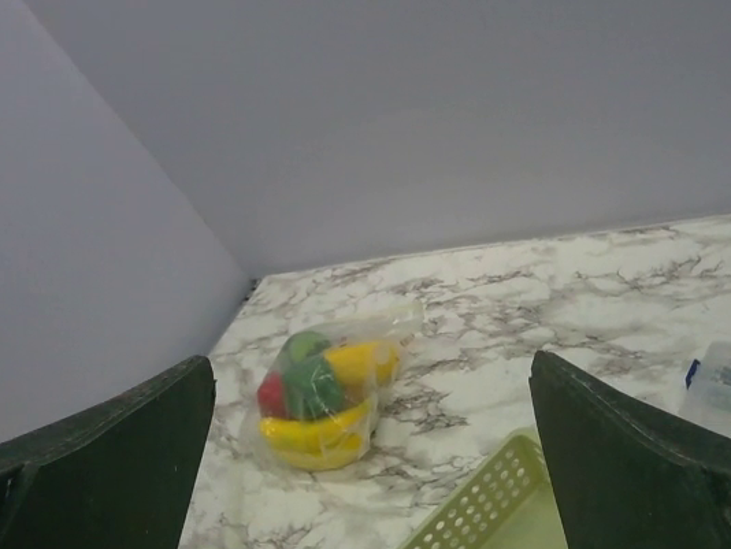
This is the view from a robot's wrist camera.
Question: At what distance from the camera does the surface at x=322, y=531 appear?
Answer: ~59.4 cm

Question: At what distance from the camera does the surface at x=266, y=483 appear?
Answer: ~68.8 cm

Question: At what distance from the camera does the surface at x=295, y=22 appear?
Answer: ~72.6 cm

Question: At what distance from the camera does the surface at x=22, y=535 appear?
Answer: ~7.3 cm

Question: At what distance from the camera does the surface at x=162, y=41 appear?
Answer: ~83.0 cm

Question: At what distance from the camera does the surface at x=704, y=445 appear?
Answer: ~7.8 cm

